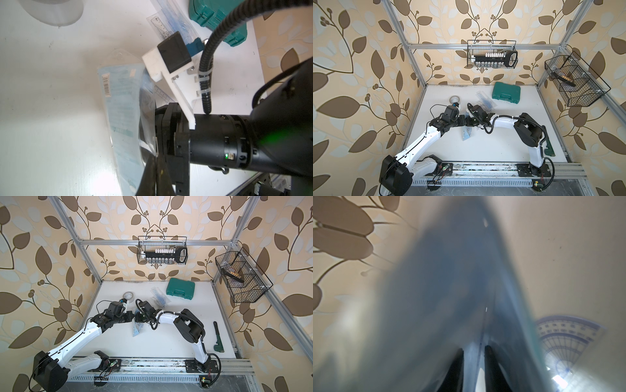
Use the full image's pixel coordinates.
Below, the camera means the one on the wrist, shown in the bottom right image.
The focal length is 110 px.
Lining my fingers up with the protractor at (563, 340) takes a sideways move of 7.9 cm to the right.
Looking down the gripper's axis, the fingertips are behind the protractor at (563, 340) by 0.6 cm.
